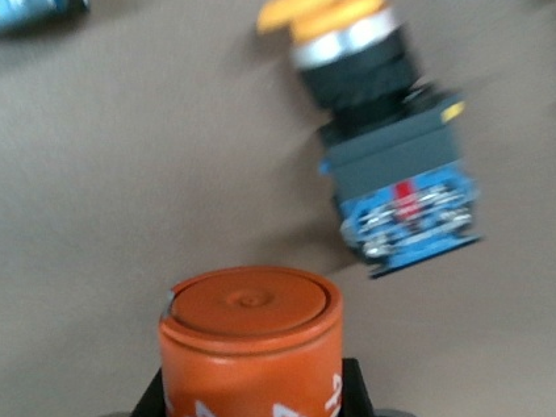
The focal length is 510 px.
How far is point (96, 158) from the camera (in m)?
0.154
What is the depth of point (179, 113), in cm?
15.2
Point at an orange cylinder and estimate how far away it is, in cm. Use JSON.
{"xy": [250, 333], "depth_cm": 11.0}
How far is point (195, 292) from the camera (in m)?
0.133
